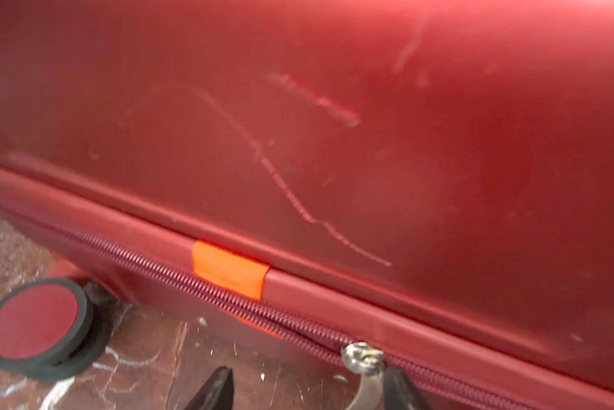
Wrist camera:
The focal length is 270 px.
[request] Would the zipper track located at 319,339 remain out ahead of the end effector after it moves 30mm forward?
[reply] no
